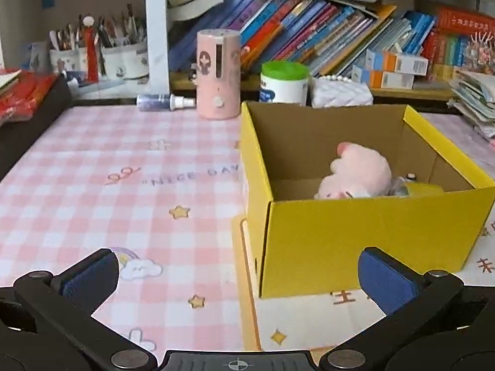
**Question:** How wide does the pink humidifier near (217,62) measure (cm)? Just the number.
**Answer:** 8.2

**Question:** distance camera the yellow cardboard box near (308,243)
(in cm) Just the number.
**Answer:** 30.8

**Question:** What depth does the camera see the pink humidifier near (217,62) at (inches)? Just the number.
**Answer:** 25.7

